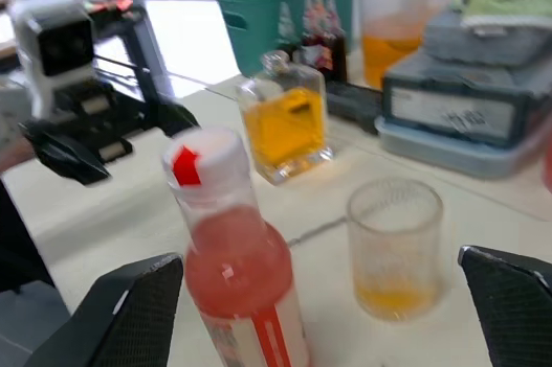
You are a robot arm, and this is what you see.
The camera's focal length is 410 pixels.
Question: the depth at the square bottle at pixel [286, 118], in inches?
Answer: 18.6

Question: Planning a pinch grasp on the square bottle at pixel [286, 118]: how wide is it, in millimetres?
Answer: 98

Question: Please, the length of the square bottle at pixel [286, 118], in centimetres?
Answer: 14.3

